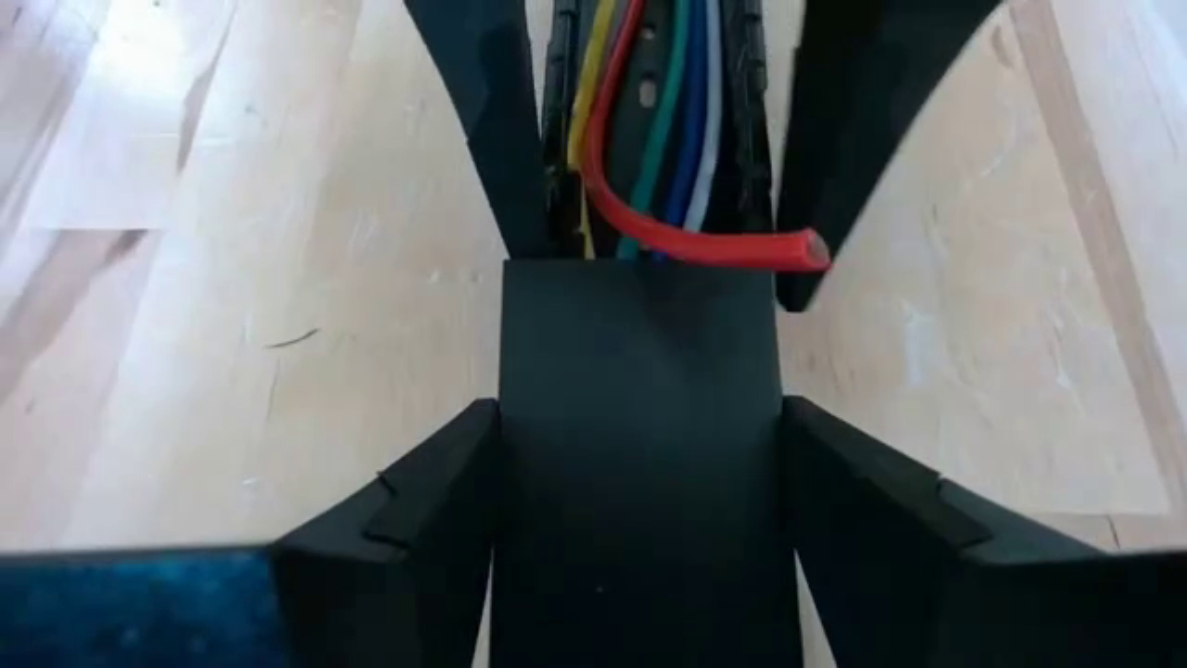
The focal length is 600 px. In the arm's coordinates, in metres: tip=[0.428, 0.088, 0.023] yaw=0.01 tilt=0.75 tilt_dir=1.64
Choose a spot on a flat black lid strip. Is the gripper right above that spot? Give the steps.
Flat black lid strip: at (640, 446)
Going straight down, the gripper lands at: (646, 434)
Offset right in the image ≈ -0.002 m
Offset up in the image ≈ -0.005 m
Image right, in the arm's axes = (cos(yaw), sin(yaw)) = (cos(0.01), sin(0.01)) = (1.000, 0.010)
Image up, in the arm's axes = (-sin(yaw), cos(yaw)) = (-0.010, 1.000)
Move = offset right · image right + offset up · image up = -0.002 · (1.000, 0.010) + (-0.005) · (-0.010, 1.000) = (-0.002, -0.005) m
Goal = tip + move = (0.428, 0.088) + (-0.002, -0.005) = (0.426, 0.083) m
Length of the move = √((-0.002)² + (-0.005)²) = 0.005 m
Lined up (within 0.02 m)? 0.005 < 0.02, so yes
